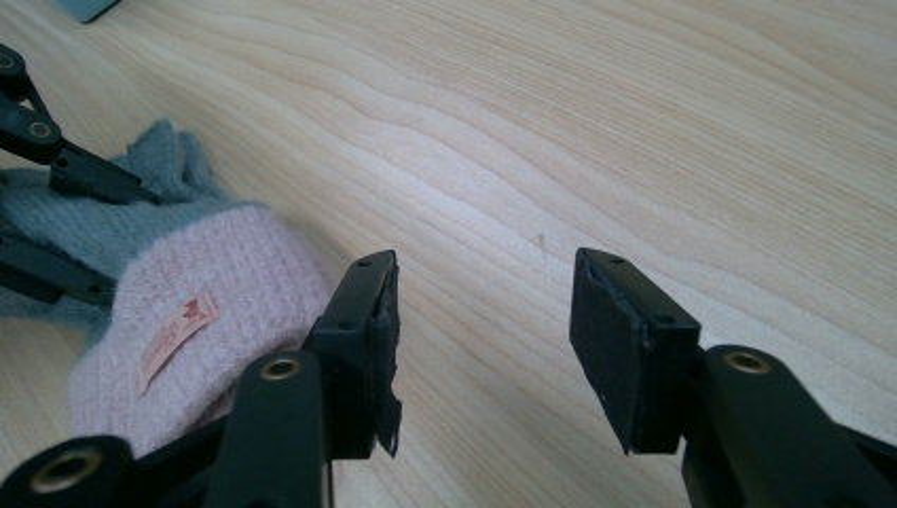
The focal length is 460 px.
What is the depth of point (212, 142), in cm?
20.7
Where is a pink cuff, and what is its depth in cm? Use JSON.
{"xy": [238, 259], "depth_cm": 13.4}
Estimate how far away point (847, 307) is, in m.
0.142
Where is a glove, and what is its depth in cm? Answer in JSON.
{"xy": [199, 248], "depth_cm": 13.6}
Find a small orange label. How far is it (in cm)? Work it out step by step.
Position in the image: (197, 312)
Endpoints: (140, 372), (210, 299)
Apparent size = √((210 - 140)² + (372 - 299)²) = 101 px
True size ≈ 2.6 cm
Distance from the camera = focal length × true size / apparent size = 460 × 2.6 / 101 = 11.8 cm
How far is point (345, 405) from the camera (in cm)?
7.4
